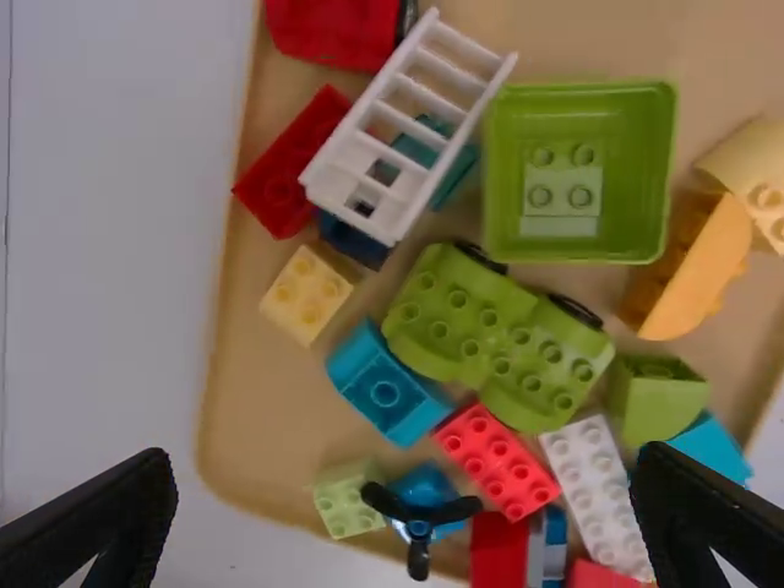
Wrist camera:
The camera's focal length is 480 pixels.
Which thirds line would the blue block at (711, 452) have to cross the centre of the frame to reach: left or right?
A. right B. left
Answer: B.
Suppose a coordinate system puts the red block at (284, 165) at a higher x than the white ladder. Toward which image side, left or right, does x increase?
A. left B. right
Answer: A.
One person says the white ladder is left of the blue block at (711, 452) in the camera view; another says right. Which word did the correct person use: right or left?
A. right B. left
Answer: B.
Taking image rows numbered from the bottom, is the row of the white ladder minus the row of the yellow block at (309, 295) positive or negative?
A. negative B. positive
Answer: B.
